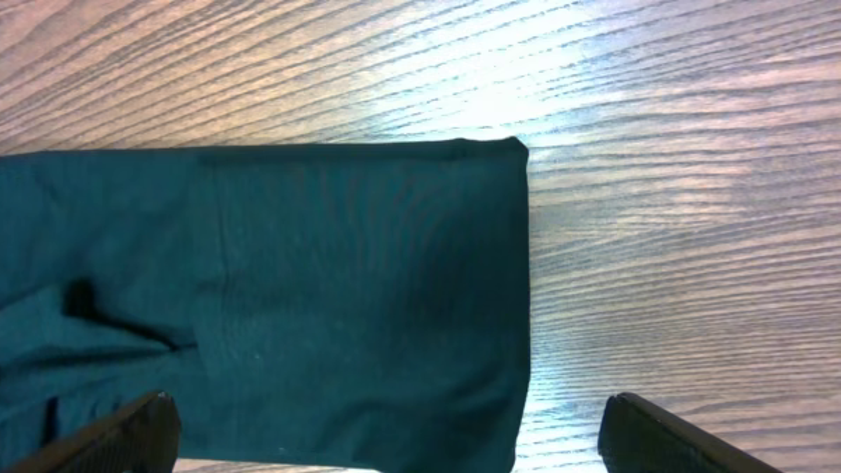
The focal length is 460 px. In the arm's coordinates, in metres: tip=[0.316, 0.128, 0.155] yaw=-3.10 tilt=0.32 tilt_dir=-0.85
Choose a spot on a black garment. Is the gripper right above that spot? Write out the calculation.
Black garment: pixel (286, 281)
Spot straight below the gripper: (449, 263)
Gap right in the image ≈ -0.095 m
Gap up in the image ≈ -0.015 m
Image right, in the arm's axes = (cos(yaw), sin(yaw)) = (cos(-3.10), sin(-3.10)) = (-0.999, -0.042)
Image up, in the arm's axes = (-sin(yaw), cos(yaw)) = (0.042, -0.999)
Move = gap right × image right + gap up × image up = -0.095 × (-0.999, -0.042) + (-0.015) × (0.042, -0.999) = (0.094, 0.019) m
New position = tip + move = (0.316, 0.128) + (0.094, 0.019) = (0.410, 0.147) m
Distance to move = √(0.094² + 0.019²) = 0.096 m
Lined up (within 0.02 m)? 0.096 ≥ 0.02, so no
